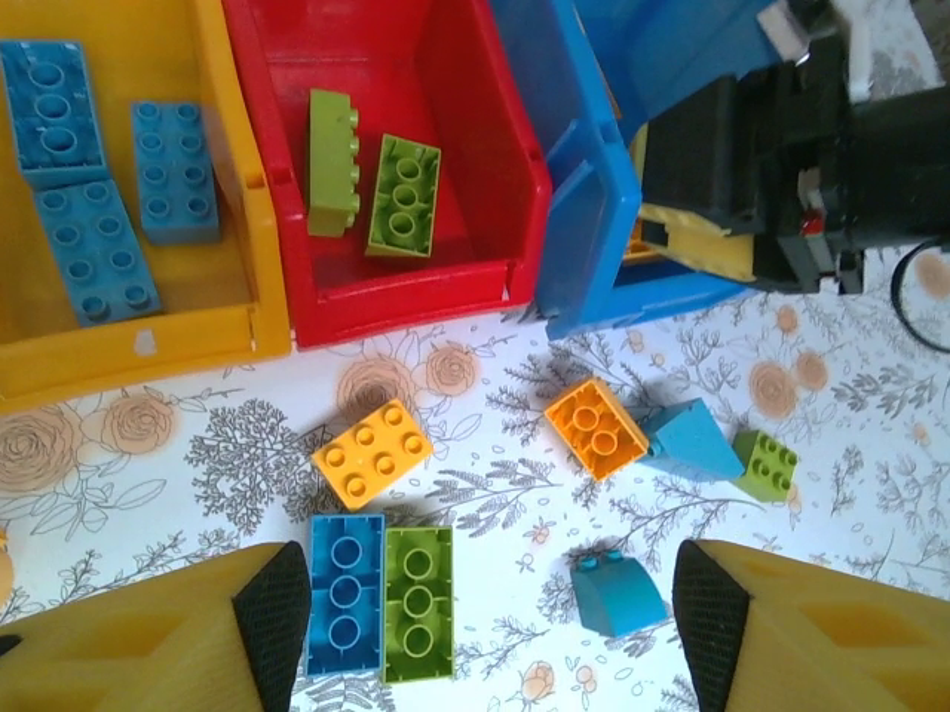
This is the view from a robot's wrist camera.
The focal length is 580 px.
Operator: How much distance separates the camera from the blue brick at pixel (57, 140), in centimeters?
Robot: 24.8 centimeters
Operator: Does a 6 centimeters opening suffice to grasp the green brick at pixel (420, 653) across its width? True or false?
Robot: true
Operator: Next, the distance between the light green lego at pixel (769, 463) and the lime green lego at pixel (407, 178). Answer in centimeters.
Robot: 26.5 centimeters
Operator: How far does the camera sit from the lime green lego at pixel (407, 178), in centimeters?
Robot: 30.9 centimeters
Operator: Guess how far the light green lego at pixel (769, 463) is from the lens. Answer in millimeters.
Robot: 340 millimeters
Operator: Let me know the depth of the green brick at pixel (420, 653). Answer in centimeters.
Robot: 24.8 centimeters
